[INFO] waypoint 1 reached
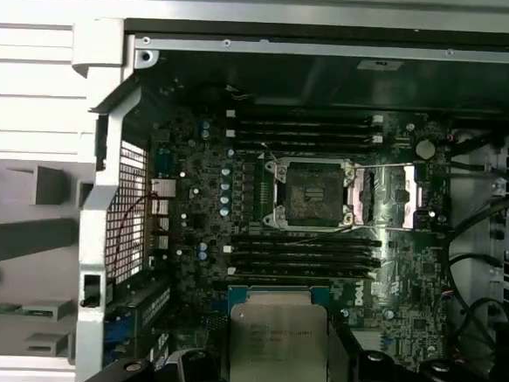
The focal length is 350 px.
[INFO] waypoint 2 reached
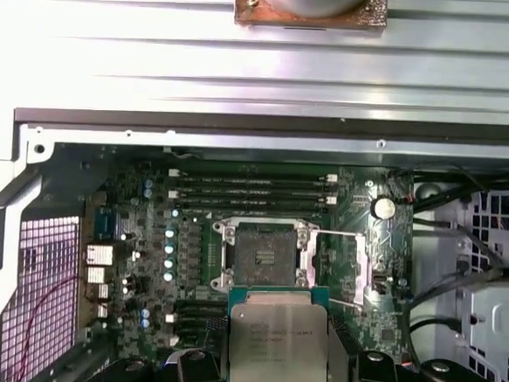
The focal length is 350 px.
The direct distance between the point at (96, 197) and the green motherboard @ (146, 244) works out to 63mm.
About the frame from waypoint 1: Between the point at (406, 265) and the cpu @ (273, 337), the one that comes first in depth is the cpu @ (273, 337).
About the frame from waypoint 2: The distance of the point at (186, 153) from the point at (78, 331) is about 182mm.
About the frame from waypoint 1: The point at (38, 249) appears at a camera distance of 316mm.
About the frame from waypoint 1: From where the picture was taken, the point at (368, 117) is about 354mm away.
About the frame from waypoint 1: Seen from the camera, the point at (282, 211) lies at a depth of 356mm.
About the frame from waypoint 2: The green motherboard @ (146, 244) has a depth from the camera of 336mm.
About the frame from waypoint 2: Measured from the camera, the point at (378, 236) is 335mm away.
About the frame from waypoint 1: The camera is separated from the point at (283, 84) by 293mm.
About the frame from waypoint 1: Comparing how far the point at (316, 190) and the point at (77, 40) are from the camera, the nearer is the point at (77, 40).
